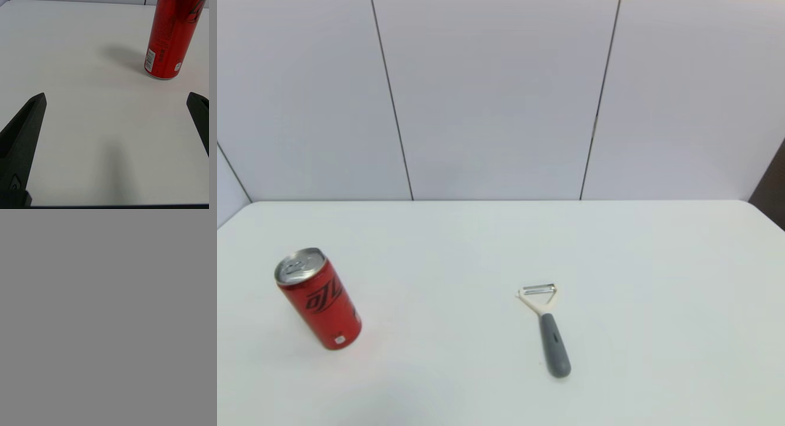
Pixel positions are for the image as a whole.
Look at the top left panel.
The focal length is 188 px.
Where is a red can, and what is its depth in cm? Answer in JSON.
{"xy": [173, 37], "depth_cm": 24.2}
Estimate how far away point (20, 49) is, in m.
0.346
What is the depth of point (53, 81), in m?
0.278
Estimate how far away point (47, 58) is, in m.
0.326
